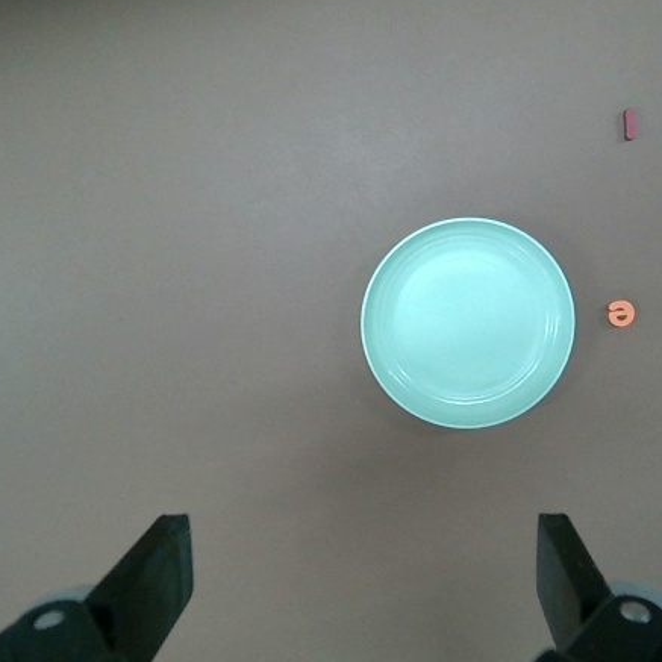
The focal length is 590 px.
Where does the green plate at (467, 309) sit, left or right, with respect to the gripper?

right

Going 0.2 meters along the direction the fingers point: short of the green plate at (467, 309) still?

Yes.

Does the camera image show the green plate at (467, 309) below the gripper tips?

No.

